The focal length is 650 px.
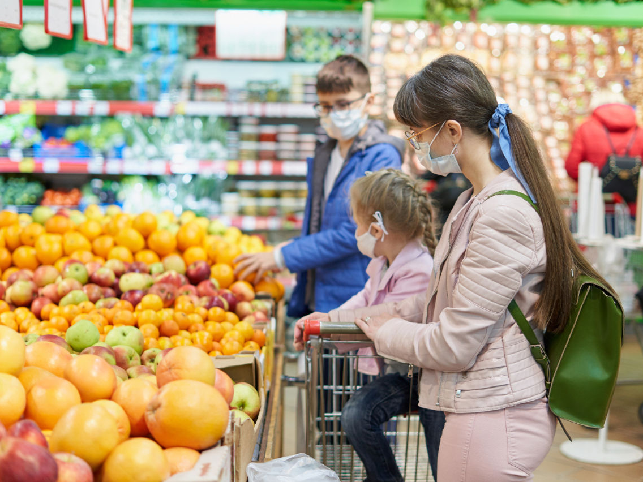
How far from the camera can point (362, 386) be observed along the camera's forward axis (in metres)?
2.10

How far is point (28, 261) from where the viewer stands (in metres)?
2.92

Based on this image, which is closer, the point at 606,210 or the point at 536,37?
the point at 606,210

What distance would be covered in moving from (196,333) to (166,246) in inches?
33.6

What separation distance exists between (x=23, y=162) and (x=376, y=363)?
4.05 meters

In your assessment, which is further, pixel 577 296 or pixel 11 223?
pixel 11 223

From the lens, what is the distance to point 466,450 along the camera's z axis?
4.98 ft

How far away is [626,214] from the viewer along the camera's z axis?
4904 mm

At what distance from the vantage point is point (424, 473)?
2.24 m

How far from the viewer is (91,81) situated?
17.3 feet

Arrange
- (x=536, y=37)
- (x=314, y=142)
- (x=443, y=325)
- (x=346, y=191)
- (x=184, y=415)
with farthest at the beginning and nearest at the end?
1. (x=536, y=37)
2. (x=314, y=142)
3. (x=346, y=191)
4. (x=443, y=325)
5. (x=184, y=415)

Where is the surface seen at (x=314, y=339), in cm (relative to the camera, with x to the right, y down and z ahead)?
(-2, 29, 190)

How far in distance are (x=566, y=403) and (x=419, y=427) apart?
53 cm

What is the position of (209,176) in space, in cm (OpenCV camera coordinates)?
(-90, -52, 524)

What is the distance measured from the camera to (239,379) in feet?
6.12

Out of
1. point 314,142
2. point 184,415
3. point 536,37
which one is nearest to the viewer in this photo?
point 184,415

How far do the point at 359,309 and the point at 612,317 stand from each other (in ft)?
2.56

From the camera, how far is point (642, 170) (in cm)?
400

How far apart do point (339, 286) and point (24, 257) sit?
4.64ft

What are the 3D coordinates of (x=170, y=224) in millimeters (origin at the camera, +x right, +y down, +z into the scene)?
(-753, -80, 3251)

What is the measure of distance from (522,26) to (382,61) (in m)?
1.50

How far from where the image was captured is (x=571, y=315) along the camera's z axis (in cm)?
153

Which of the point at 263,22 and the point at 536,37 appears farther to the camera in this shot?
the point at 536,37
